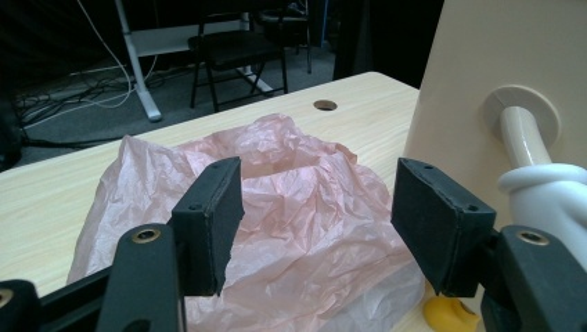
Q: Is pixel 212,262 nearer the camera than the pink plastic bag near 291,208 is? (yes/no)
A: Yes.
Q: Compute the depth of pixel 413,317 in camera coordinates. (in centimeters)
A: Approximately 29.3 centimeters.
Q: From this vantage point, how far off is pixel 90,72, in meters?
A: Approximately 1.967 meters.
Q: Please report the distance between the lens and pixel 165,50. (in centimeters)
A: Approximately 189.1 centimeters.
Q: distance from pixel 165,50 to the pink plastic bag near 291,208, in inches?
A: Approximately 80.5 inches.
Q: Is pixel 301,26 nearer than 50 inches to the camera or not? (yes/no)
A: No.
